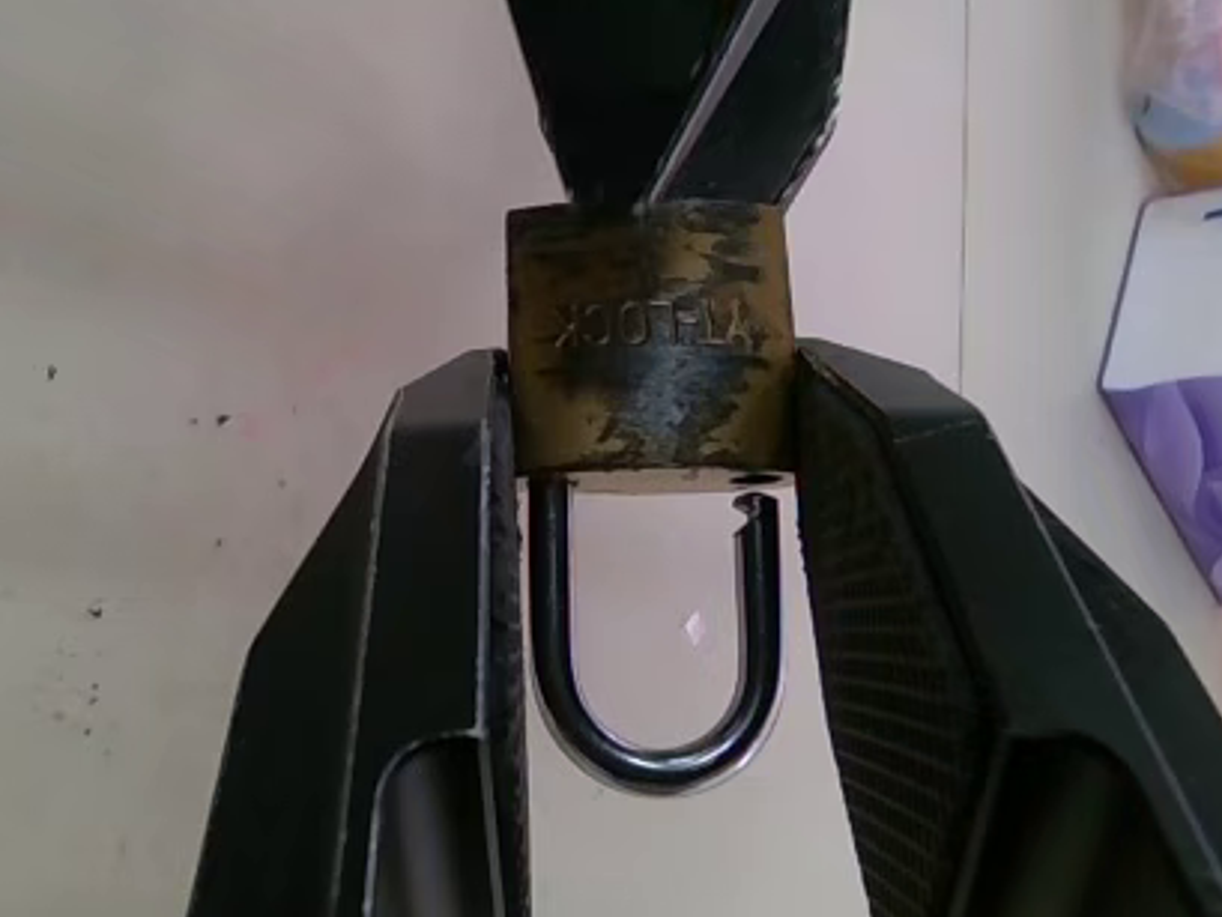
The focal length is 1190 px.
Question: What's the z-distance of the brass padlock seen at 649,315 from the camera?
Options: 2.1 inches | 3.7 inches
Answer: 3.7 inches

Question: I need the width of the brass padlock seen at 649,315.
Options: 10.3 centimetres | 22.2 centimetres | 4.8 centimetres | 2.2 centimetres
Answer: 2.2 centimetres

